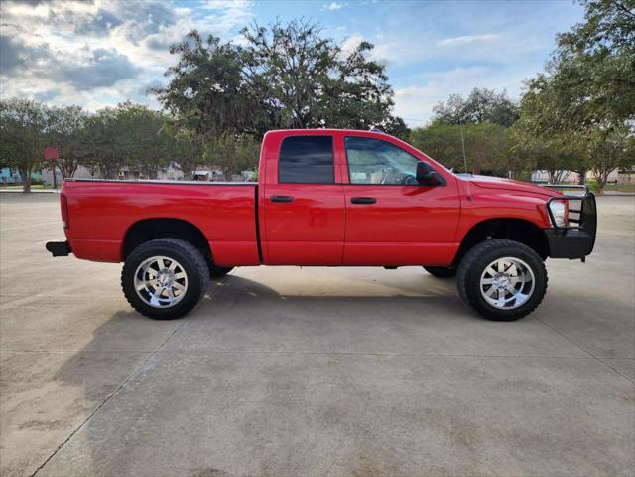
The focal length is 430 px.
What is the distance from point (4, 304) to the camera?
16.4 ft

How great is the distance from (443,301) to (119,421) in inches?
151

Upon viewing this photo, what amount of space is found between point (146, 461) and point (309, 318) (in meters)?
2.45

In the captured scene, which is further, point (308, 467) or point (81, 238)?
point (81, 238)

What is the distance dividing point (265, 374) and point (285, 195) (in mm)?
1914

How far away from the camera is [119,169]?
46.7m

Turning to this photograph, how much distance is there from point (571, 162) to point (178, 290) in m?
46.6

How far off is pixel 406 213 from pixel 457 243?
0.67 metres

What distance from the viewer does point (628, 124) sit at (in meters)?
13.5

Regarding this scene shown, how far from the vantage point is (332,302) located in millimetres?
5164

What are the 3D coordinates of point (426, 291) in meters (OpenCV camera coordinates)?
(1.46, 0.71, 5.74)

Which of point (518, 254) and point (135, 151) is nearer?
point (518, 254)

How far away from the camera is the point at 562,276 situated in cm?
660

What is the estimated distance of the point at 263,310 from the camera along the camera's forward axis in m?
4.84

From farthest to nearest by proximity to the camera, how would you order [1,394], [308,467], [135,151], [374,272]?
[135,151], [374,272], [1,394], [308,467]

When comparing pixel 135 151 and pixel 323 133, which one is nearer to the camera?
pixel 323 133

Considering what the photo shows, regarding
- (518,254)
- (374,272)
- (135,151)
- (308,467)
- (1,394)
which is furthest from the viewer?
(135,151)

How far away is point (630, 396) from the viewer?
2971 millimetres

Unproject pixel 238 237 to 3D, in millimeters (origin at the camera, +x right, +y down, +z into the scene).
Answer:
(-837, -16, 4523)

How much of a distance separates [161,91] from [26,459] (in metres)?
17.7

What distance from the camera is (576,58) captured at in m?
11.7

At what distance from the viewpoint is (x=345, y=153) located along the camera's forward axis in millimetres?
4551

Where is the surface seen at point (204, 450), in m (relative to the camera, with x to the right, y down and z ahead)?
(-0.62, 1.16, 2.34)
